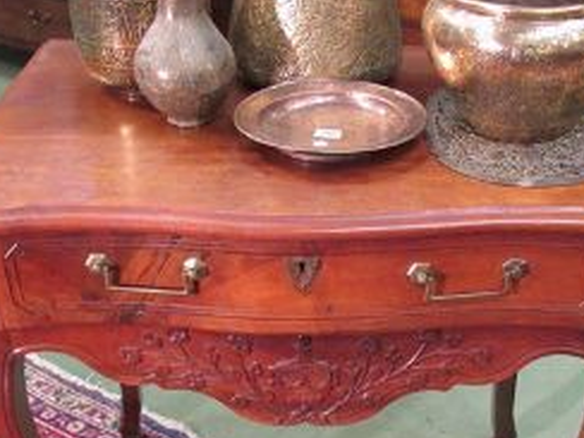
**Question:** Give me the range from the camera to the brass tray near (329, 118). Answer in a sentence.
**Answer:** The brass tray near (329, 118) is at a depth of 1.86 metres.

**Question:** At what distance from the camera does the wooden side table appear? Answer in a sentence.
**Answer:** In this image, the depth of the wooden side table is roughly 1.75 metres.

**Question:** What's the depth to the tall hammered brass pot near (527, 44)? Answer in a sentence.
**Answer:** From the lens, the tall hammered brass pot near (527, 44) is about 1.69 metres away.

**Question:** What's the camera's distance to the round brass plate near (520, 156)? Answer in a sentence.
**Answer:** The camera is separated from the round brass plate near (520, 156) by 1.78 metres.

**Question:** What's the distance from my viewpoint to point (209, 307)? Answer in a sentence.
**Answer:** Point (209, 307) has a depth from the camera of 1.78 metres.

